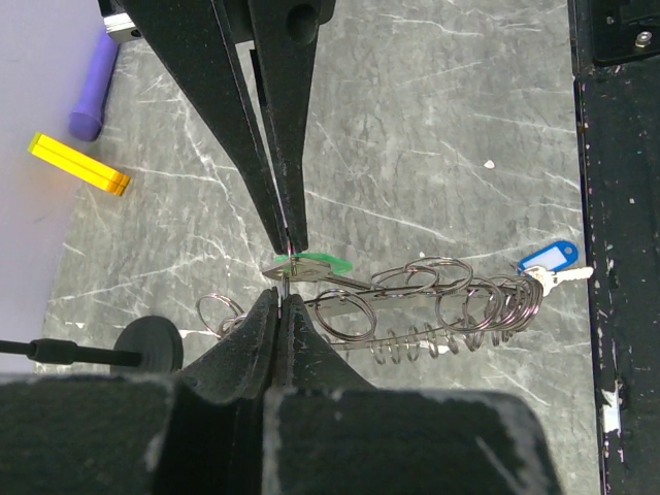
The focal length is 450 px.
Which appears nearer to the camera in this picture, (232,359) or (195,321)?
(232,359)

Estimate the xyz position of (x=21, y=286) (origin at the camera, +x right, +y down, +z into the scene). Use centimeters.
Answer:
(-45.8, 5.7, 62.8)

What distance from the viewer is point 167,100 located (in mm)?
669

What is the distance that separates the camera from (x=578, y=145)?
404 mm

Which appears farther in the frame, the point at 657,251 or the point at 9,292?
the point at 9,292

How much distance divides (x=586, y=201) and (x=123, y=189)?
1.937ft

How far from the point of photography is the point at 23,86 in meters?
0.640

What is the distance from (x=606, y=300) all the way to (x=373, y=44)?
369mm

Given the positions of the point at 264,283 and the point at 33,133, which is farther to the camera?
the point at 33,133

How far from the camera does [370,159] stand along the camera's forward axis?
0.487 meters

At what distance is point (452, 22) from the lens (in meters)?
0.493

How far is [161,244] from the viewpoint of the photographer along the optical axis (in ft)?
1.920

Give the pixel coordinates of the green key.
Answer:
(312, 264)

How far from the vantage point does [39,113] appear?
660 millimetres

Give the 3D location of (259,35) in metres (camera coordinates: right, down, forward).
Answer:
(-0.017, -0.050, 0.105)

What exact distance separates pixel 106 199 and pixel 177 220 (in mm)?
165

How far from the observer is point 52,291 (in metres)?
0.657

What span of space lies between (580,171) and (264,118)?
0.364 metres
